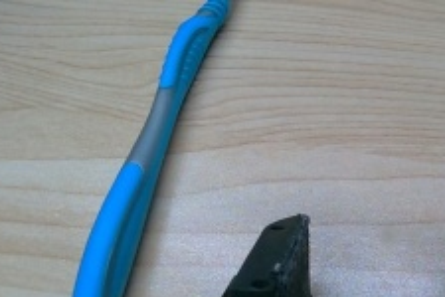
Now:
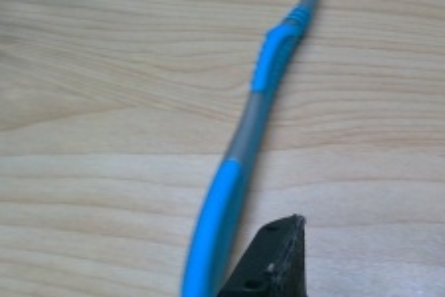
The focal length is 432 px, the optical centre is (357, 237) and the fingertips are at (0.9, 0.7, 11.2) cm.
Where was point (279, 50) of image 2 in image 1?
[191, 43]
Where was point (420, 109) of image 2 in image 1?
[347, 104]
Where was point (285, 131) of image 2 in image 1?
[201, 131]
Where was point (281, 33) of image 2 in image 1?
[193, 24]
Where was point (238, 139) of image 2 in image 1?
[142, 141]
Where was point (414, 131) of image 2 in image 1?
[340, 127]
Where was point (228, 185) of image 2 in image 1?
[127, 191]
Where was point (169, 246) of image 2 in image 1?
[66, 261]
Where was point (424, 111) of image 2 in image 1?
[351, 107]
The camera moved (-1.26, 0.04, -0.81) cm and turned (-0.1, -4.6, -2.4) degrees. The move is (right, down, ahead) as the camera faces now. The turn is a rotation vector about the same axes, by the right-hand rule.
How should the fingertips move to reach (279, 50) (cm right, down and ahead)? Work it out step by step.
In image 1: (191, 43)
Lens distortion: small
Without the rotation = (191, 43) rotated by (0.1, 4.6, 2.4) degrees = (238, 41)
Shift in x = 238 - 279 = -41 px
Pixels from centre = 238 - 357 = -119 px
Depth = (focal length · move right - pixels from centre · move ahead) / shift = (432 · (-1.26) - (-119) · (-0.81)) / (-41) = (-544.32 - 96.39) / (-41) = -640.71 / (-41) = 15.6 cm
Right of the camera = (x - centre x) · depth / focal length = (279 - 357) · 15.6 / 432 = -2.8 cm
Down from the camera = (y - centre y) · depth / focal length = (50 - 237) · 15.6 / 432 = -6.8 cm
From the fingertips = (right, down, depth) - fingertips = (-2.8, -6.8, 15.6) - (0.9, 0.7, 11.2) = (-3.7, -7.5, 4.4) cm
Would closing now pinch that exact spot? no
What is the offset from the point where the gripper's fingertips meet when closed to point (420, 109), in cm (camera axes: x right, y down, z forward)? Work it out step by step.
In image 1: (347, 104)
Lens distortion: small
Without the rotation = (347, 104) rotated by (0.1, 4.6, 2.4) degrees = (387, 103)
Shift in x = 387 - 420 = -33 px
Pixels from centre = 387 - 357 = 30 px
Depth = (focal length · move right - pixels from centre · move ahead) / shift = (432 · (-1.26) - 30 · (-0.81)) / (-33) = (-544.32 - (-24.3)) / (-33) = -520.02 / (-33) = 15.8 cm
Right of the camera = (x - centre x) · depth / focal length = (420 - 357) · 15.8 / 432 = 2.3 cm
Down from the camera = (y - centre y) · depth / focal length = (109 - 237) · 15.8 / 432 = -4.7 cm
From the fingertips = (right, down, depth) - fingertips = (2.3, -4.7, 15.8) - (0.9, 0.7, 11.2) = (1.4, -5.4, 4.6) cm
Would closing now pinch that exact spot? no
